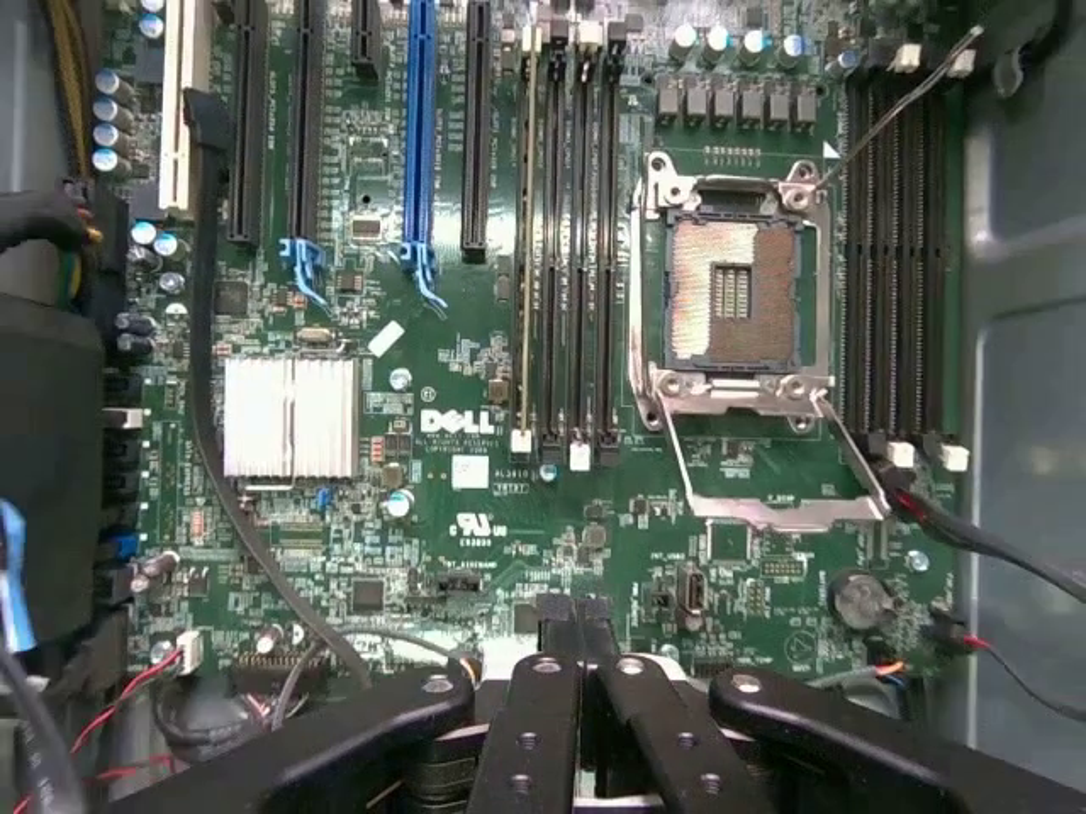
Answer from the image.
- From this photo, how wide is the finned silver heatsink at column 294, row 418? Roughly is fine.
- Approximately 4 cm.
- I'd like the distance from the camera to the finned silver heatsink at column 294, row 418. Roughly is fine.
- Maybe 23 cm.
